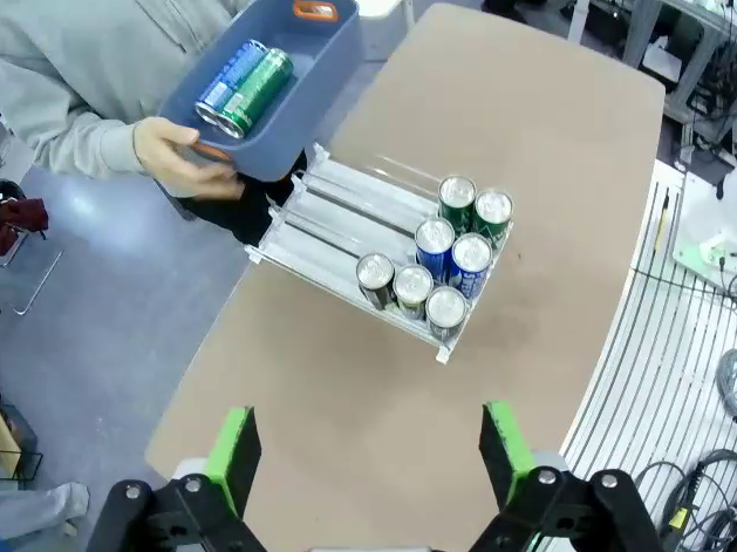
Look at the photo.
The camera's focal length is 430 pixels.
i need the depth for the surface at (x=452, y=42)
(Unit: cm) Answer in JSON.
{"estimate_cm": 83.4}
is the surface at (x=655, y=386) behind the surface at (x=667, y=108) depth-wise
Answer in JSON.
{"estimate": false}
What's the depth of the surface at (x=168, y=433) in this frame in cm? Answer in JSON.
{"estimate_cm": 65.1}
